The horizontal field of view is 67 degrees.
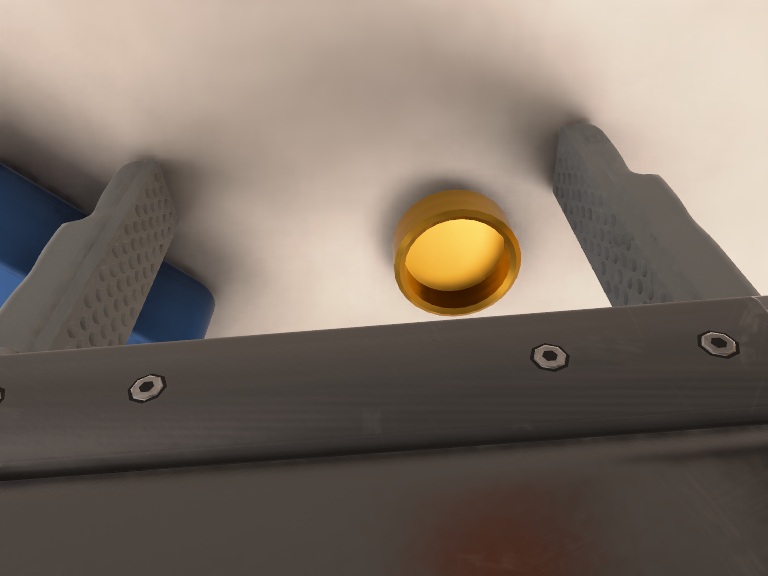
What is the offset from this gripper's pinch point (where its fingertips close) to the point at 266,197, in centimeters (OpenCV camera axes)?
(-2.7, 0.5, 0.4)

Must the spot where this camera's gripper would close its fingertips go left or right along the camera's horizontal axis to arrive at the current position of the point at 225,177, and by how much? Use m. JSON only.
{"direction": "left", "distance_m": 0.037}

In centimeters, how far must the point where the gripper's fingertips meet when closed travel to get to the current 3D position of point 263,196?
2.8

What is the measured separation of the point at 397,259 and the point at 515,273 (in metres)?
0.034

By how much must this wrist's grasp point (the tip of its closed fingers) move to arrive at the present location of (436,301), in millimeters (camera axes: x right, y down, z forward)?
(22, 35, 14)

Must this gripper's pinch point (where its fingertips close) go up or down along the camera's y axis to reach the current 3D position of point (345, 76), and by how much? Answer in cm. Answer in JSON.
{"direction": "up", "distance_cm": 2.2}

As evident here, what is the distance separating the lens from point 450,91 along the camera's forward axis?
14.9 cm

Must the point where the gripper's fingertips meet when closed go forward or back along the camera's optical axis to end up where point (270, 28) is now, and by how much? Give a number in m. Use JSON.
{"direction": "back", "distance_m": 0.021}

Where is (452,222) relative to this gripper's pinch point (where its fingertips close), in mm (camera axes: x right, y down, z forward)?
(26, 12, 7)

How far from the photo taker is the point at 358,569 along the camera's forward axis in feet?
0.174

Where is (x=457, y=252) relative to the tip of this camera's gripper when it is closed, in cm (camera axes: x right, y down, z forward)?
(2.8, 2.0, 1.2)

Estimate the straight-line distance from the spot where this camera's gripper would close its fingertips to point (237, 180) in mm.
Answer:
34

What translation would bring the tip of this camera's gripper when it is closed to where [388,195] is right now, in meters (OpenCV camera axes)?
(0.007, 0.005, 0.004)

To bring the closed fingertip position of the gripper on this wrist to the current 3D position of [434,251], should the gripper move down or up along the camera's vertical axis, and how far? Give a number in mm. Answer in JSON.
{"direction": "down", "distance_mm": 20}

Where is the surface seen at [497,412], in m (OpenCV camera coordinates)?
(0.013, 0.014, 0.066)

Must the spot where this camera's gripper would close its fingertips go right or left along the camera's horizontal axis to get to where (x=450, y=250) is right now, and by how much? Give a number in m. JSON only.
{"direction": "right", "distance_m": 0.026}

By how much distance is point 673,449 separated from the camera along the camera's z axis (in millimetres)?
60

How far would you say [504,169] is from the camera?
0.531ft

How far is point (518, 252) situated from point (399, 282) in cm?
3.4

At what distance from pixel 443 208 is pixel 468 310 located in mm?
34
